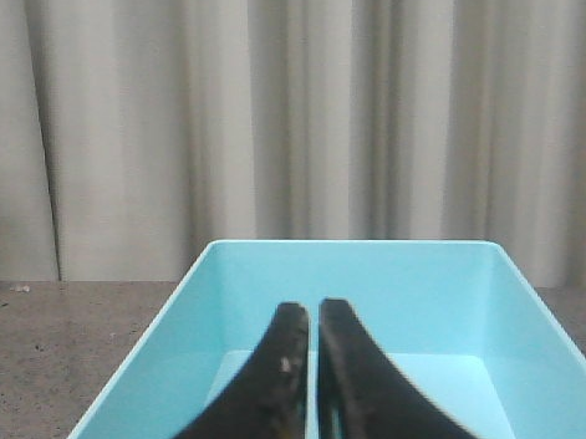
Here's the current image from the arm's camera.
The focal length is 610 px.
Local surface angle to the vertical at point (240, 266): 3 deg
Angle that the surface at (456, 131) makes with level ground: 90 deg
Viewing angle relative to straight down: 74 deg
